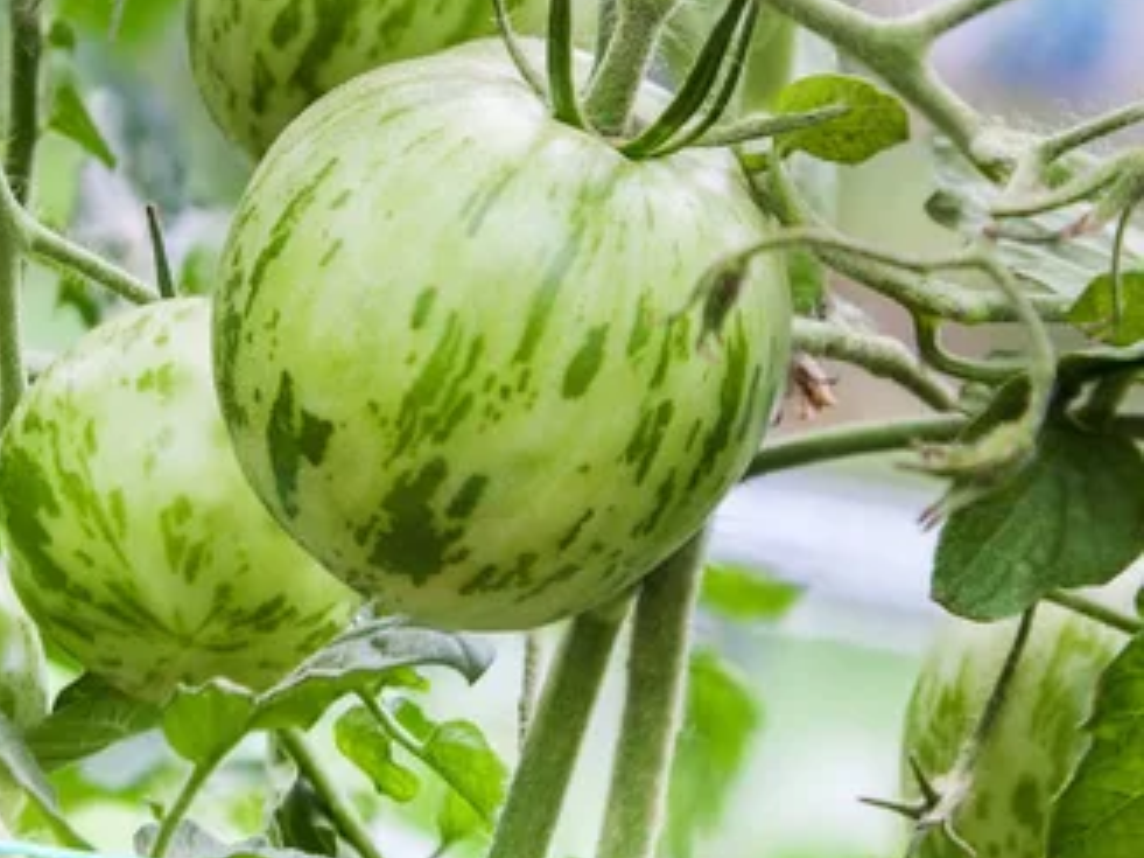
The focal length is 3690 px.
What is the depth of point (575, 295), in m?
0.362
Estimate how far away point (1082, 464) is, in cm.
39.6
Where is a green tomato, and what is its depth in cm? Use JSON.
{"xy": [488, 348], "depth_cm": 36.1}
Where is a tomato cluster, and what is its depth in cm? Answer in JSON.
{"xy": [176, 436], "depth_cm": 43.9}
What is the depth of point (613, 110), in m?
0.374
